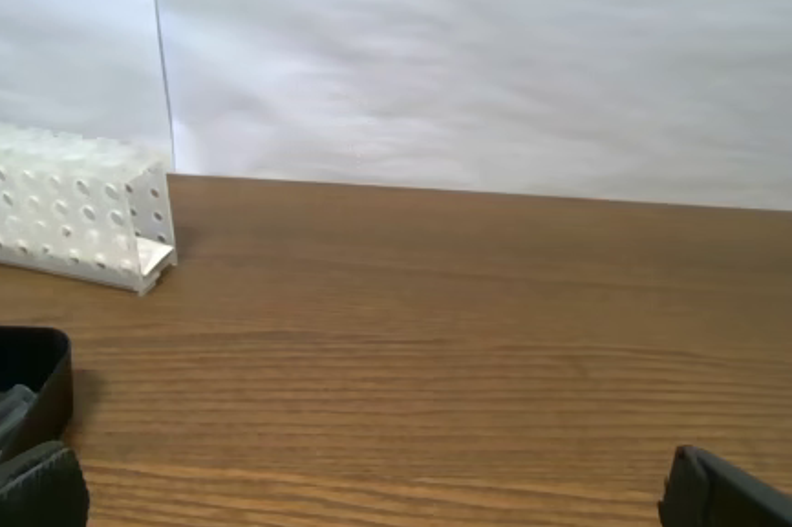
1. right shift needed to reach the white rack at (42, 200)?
nope
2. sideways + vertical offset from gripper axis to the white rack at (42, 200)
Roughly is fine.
left: 10 in, down: 3 in
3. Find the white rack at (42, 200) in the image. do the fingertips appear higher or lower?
lower
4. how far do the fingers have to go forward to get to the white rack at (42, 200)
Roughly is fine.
14 in
